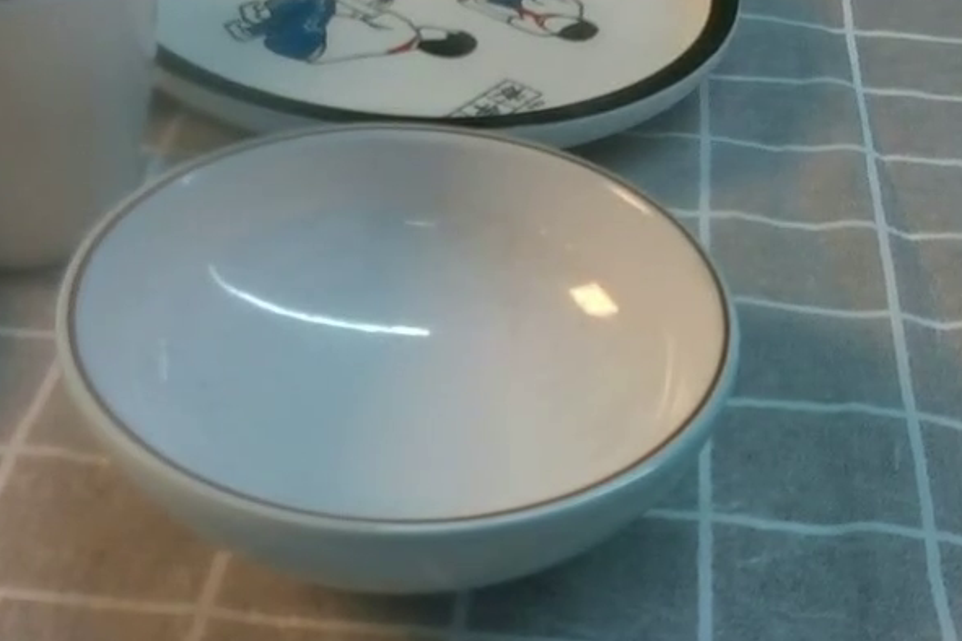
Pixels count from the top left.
the shallow pale bowl at pixel (399, 324) span across: 120 mm
